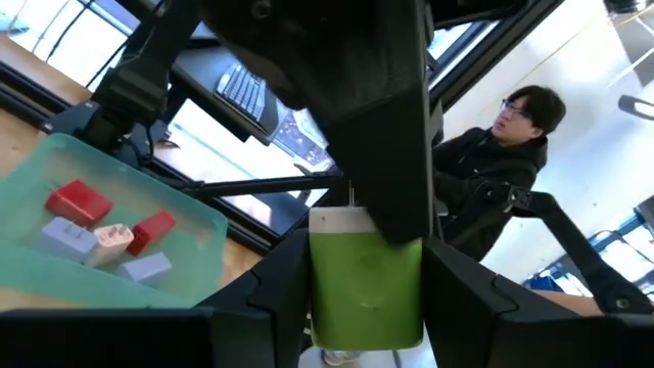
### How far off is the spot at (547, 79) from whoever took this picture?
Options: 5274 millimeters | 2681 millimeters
2681 millimeters

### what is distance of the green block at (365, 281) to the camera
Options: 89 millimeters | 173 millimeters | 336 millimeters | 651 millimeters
89 millimeters

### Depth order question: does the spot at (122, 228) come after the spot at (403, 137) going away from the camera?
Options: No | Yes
Yes

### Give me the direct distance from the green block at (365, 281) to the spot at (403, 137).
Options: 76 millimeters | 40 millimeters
40 millimeters

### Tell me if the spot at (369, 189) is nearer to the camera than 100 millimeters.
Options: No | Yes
Yes

